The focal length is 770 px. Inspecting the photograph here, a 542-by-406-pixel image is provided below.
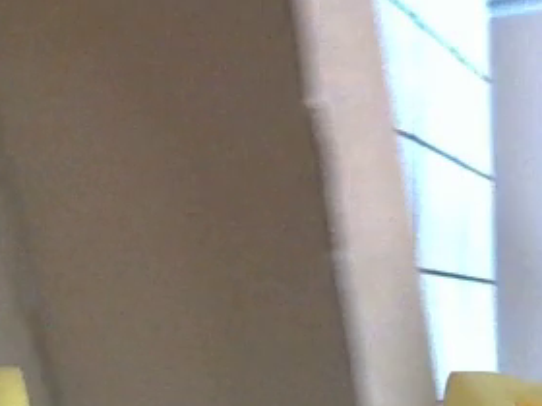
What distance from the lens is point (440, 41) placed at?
662mm

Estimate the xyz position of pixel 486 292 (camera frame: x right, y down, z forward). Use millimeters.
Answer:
(198, 82, 730)

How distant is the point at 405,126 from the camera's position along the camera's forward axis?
585 millimetres

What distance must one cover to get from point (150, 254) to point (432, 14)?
493 millimetres

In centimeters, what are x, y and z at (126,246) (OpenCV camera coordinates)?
(-4.3, 1.3, 23.0)

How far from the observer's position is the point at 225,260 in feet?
0.670

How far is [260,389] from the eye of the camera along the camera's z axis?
0.212m

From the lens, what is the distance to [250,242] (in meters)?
0.196

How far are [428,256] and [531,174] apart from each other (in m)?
0.257

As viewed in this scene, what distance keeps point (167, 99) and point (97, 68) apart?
29mm

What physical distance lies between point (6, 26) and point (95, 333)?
10.5 cm

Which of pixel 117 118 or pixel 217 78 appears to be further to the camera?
pixel 117 118

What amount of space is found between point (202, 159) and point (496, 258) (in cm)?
62.5

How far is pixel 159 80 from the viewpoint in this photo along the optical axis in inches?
7.87

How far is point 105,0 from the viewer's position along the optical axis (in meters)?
0.206

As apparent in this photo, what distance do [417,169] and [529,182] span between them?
0.259 meters

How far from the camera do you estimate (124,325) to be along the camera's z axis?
0.243 meters

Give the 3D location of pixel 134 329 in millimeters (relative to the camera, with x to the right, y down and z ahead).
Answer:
(-42, 39, 240)

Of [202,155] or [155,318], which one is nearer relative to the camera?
[202,155]

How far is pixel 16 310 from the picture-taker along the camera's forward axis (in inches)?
10.50
